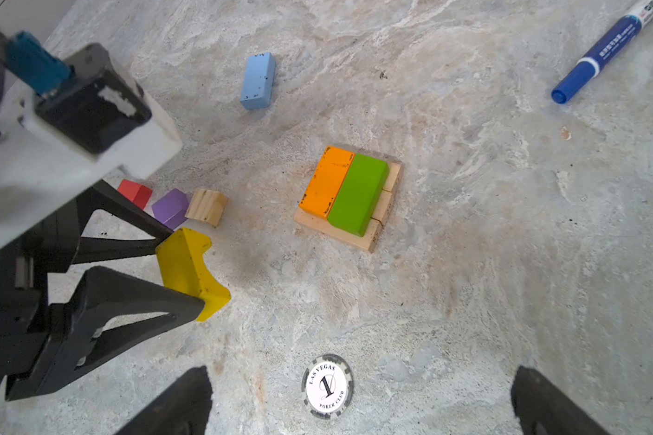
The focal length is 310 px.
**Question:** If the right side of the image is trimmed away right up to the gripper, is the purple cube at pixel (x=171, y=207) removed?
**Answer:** No

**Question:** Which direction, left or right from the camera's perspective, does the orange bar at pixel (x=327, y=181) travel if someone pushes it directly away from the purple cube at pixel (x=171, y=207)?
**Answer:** Right

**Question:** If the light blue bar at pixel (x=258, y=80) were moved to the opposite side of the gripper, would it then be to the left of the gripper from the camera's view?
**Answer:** No

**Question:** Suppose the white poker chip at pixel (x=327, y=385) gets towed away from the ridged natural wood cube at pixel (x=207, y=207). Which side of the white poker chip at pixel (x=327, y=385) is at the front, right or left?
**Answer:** Right

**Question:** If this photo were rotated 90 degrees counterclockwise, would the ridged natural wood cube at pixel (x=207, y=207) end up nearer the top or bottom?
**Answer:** Bottom

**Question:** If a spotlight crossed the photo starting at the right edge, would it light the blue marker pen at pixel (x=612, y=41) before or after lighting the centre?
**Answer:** Before

